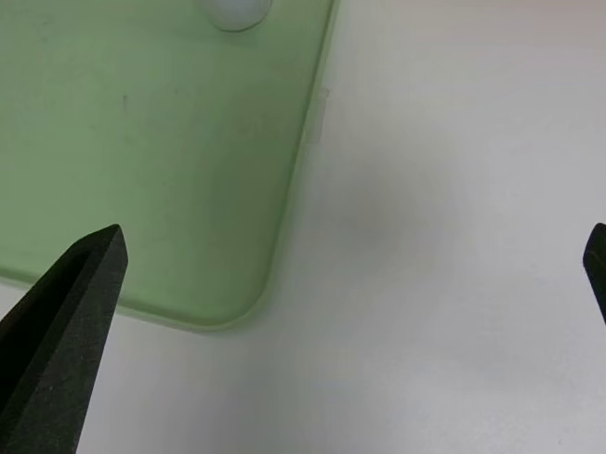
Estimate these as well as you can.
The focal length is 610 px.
What's the range from the camera to pixel (10, 418)? [cm] -> roughly 7.2 centimeters
How much is the distance from pixel (605, 152) to pixel (82, 225)? [cm] -> roughly 27.9 centimeters
depth from camera for pixel (605, 152)
[cm] -> roughly 30.7 centimeters
From where the camera is, is pixel (82, 225) the more distant one compared to pixel (470, 439)? Answer yes or no. -> yes
Guess how far pixel (208, 265) is from the lens. [cm] -> roughly 32.2 centimeters
the depth at pixel (151, 353)? [cm] -> roughly 31.9 centimeters
From the camera, how far is pixel (115, 0)? [cm] -> roughly 35.7 centimeters
